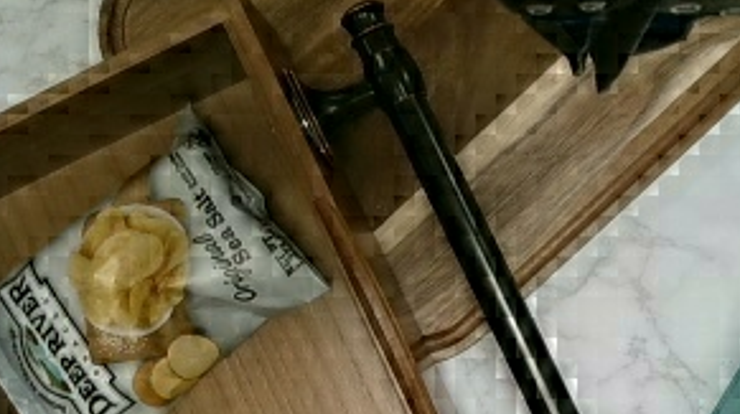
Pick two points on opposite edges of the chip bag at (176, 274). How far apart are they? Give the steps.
Real size ≈ 17.4 cm
Endpoints: (18, 411), (264, 198)
Size in the image = √((264 - 18)² + (411 - 198)²) = 325 px
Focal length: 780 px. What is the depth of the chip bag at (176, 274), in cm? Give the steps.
Depth = focal length × real size / size in the image = 780 × 17.4 / 325 = 41.8 cm
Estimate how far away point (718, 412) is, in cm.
46.0
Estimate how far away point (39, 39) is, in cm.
47.9
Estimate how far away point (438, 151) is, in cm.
39.8
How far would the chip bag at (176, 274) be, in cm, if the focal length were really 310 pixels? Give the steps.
Depth = focal length × real size / size in the image = 310 × 17.4 / 325 = 16.6 cm
